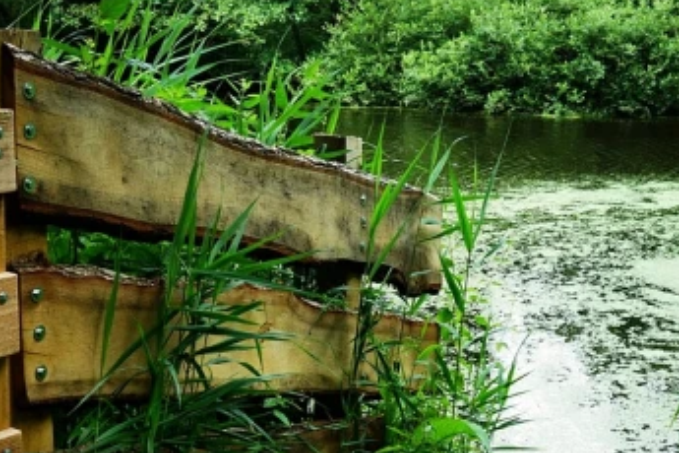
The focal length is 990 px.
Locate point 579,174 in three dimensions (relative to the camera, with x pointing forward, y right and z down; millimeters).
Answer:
(9840, 2418, -526)

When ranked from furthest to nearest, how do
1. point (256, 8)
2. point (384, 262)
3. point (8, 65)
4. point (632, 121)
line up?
point (256, 8)
point (632, 121)
point (384, 262)
point (8, 65)

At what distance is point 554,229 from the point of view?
7.28 m

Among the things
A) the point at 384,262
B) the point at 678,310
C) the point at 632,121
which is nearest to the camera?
the point at 384,262

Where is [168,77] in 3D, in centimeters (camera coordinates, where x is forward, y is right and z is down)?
(244, -42, -36)

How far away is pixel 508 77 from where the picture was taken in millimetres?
15999

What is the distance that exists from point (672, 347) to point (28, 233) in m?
3.70

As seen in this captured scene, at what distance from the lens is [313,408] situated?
2522mm

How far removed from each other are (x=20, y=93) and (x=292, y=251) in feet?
2.65

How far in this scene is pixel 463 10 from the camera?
54.9 feet

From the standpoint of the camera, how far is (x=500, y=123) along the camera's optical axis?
14.7m

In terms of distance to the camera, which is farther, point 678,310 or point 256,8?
point 256,8

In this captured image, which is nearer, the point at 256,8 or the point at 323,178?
the point at 323,178

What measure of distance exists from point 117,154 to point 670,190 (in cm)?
801

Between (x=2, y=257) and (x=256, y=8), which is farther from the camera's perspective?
(x=256, y=8)

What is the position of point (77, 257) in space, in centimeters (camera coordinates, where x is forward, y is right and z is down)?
(222, -58, 7)

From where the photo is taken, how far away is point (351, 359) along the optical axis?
8.17 feet

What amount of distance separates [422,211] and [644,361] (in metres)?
2.28

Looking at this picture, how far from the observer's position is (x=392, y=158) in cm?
998

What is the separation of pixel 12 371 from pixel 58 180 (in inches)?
13.4

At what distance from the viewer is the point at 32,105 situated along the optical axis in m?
1.70

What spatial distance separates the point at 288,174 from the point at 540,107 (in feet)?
46.3

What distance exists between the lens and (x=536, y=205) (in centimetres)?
813
